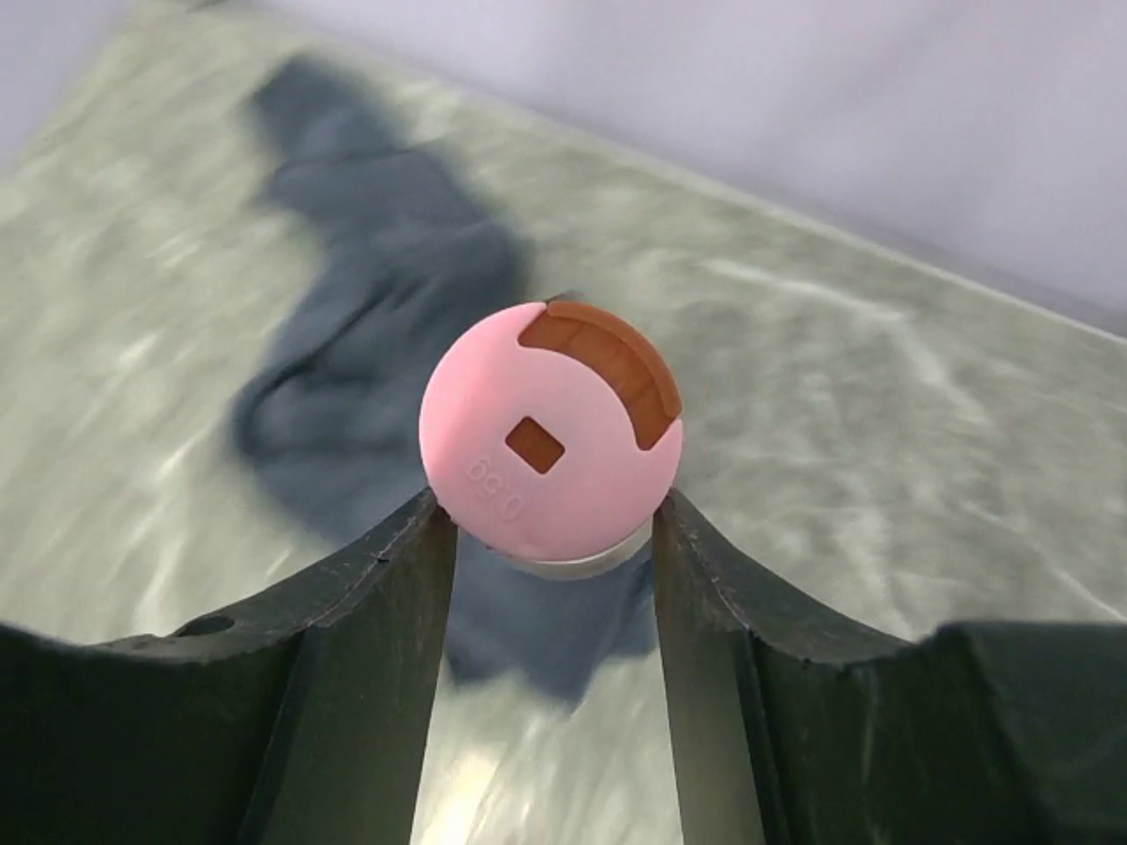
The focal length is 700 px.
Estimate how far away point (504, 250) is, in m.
0.325
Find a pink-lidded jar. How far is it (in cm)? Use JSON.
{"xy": [550, 421], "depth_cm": 11.9}
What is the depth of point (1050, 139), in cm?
29.3
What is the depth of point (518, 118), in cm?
38.5
